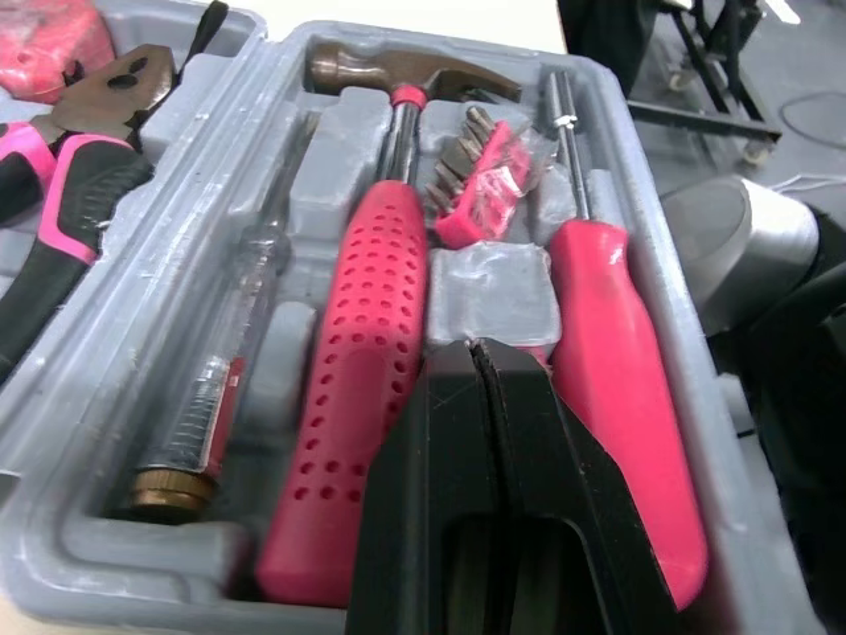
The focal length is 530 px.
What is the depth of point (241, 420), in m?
0.105
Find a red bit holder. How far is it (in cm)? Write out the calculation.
Pixel: (483, 212)
Edges: (467, 178), (513, 207)
Size in the image = √((513 − 467)² + (207 − 178)²) = 54 px
Actual size ≈ 1.5 cm
Distance = focal length × actual size / size in the image = 530 × 1.5 / 54 = 14.7 cm
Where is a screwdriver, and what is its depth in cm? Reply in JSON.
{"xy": [610, 377], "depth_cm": 10.6}
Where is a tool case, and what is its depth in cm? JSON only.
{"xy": [245, 146], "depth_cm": 14.5}
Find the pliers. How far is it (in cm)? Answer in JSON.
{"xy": [504, 528], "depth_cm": 5.8}
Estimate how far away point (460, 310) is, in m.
0.120
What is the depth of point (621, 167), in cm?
16.0
